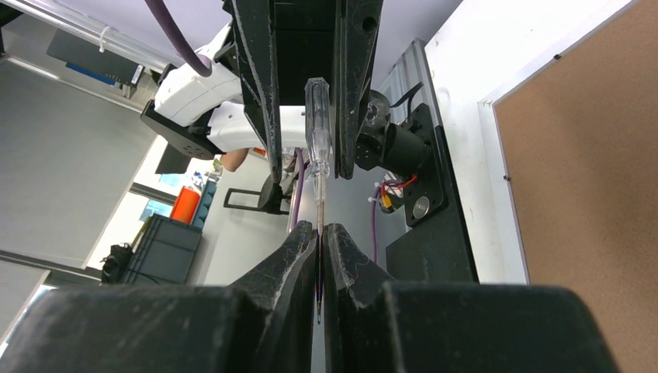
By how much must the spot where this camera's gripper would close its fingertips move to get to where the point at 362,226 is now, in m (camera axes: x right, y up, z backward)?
(0.064, -0.050, -0.419)

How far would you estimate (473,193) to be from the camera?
0.371 meters

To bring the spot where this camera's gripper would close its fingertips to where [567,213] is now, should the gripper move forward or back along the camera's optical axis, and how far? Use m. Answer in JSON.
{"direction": "forward", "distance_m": 0.101}

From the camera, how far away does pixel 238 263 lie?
243.1 cm

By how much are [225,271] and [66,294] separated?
2500mm

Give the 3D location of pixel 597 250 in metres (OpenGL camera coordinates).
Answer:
(0.182, -0.043, -0.224)

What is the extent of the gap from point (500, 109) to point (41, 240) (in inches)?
106.72

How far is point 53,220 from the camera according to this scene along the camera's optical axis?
2.210 meters

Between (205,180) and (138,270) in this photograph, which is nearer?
(138,270)

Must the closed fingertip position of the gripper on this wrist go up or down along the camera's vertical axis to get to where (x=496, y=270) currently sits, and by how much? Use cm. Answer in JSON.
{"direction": "down", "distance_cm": 5.9}

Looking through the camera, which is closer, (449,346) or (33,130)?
(449,346)

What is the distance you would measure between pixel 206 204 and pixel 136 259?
625 mm

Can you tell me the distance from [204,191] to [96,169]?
0.792 meters

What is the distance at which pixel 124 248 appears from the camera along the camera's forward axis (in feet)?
6.750

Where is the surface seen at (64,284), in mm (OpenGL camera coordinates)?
(-1632, -615, -2074)

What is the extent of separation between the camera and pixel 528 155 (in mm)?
301

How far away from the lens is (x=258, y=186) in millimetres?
2795

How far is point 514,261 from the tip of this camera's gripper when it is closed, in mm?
211

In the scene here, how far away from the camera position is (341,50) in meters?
0.177

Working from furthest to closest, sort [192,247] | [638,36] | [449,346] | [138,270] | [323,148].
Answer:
[192,247] → [138,270] → [638,36] → [323,148] → [449,346]

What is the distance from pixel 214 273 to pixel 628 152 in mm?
2398

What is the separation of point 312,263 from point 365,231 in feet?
1.489

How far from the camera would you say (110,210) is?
2.390 meters

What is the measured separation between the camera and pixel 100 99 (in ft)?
9.029

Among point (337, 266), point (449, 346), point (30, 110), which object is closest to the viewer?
point (449, 346)

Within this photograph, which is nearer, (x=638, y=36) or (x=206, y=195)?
(x=638, y=36)

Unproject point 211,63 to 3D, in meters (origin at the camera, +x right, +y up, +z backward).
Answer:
(-0.116, 0.124, -0.339)
